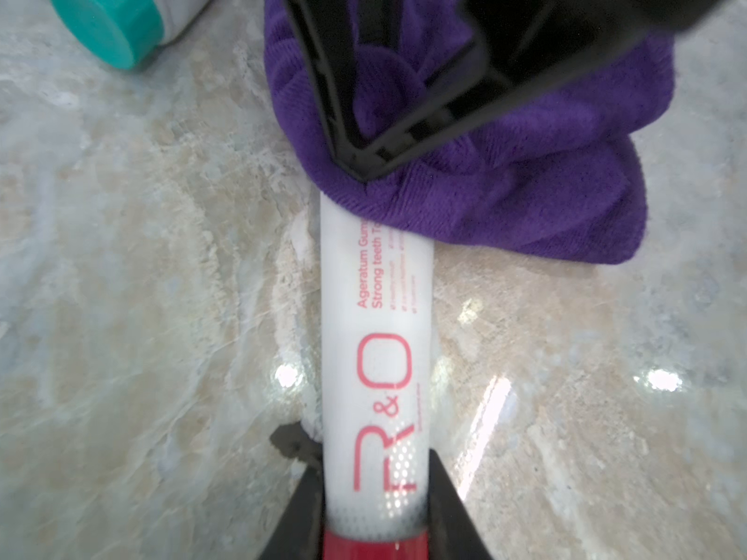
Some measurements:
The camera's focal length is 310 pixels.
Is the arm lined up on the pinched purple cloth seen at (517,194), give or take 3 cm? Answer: No.
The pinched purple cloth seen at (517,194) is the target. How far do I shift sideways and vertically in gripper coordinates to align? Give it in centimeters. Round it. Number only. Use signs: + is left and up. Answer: (-5, 6)
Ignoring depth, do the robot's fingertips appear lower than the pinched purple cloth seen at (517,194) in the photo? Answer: Yes.
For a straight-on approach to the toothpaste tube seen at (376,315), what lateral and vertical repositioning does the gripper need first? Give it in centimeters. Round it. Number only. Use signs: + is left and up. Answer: (0, 4)
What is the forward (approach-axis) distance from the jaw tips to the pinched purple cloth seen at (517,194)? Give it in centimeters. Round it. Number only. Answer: 5
